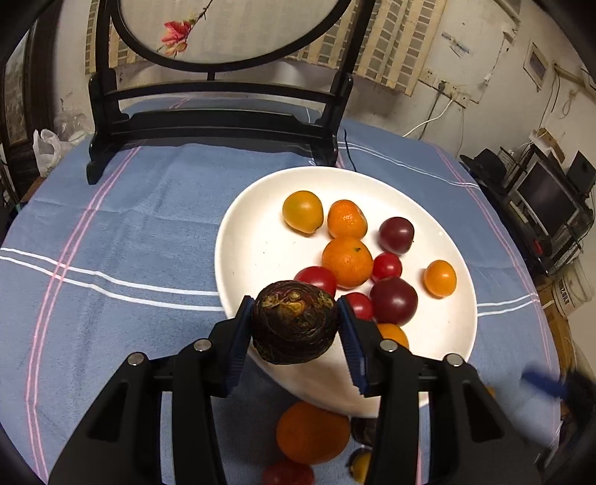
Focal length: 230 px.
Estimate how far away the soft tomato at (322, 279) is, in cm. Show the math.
Actual span ≈ 2.8 cm
Edges: (301, 270), (336, 286)
Span in pixels = √((336 - 301)² + (286 - 270)²) = 38 px
Depth = focal length × actual span / span in pixels = 230 × 2.8 / 38 = 16.9 cm
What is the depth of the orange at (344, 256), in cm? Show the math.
Actual span ≈ 4.2 cm
Edges: (331, 240), (365, 281)
Span in pixels = √((365 - 331)² + (281 - 240)²) = 53 px
Depth = focal length × actual span / span in pixels = 230 × 4.2 / 53 = 18.2 cm
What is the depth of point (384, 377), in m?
0.063
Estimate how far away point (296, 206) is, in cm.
20.1
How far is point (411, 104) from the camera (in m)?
0.816
